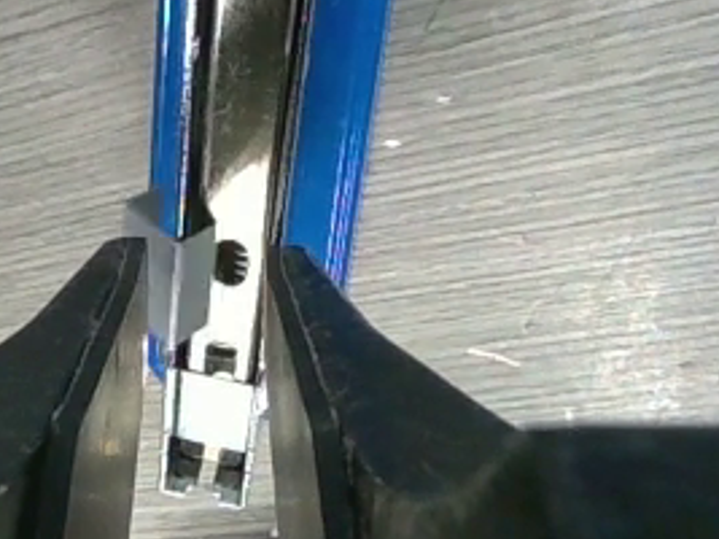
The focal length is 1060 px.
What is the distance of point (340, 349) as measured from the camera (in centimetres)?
10.4

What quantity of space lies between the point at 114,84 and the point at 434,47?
0.053 m

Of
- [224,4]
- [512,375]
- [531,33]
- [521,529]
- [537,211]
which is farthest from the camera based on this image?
[512,375]

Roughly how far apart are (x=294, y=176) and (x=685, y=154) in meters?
0.065

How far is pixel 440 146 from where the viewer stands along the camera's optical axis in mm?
174

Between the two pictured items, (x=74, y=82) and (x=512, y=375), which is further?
(x=512, y=375)

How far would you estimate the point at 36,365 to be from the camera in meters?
0.096

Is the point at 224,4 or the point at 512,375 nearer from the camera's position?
the point at 224,4

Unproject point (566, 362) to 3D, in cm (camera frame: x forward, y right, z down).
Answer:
(20.3, 3.7, 1.6)

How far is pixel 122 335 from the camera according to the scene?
0.123 metres

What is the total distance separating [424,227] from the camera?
18.6 cm

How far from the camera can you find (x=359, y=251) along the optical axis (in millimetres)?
190

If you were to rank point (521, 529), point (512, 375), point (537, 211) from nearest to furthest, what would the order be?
point (521, 529) → point (537, 211) → point (512, 375)

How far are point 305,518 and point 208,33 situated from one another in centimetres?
6.4

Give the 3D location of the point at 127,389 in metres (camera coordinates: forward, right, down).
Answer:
(0.127, -0.028, 0.014)

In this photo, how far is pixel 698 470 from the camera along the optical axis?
0.119 ft

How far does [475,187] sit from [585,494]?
0.474 feet

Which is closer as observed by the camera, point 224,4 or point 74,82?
point 224,4

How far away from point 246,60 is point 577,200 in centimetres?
6.9

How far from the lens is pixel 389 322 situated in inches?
7.93

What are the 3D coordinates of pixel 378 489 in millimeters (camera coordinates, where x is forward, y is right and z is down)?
(64, 1, 12)

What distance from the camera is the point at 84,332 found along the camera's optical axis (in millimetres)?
106

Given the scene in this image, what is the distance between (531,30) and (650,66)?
18 mm
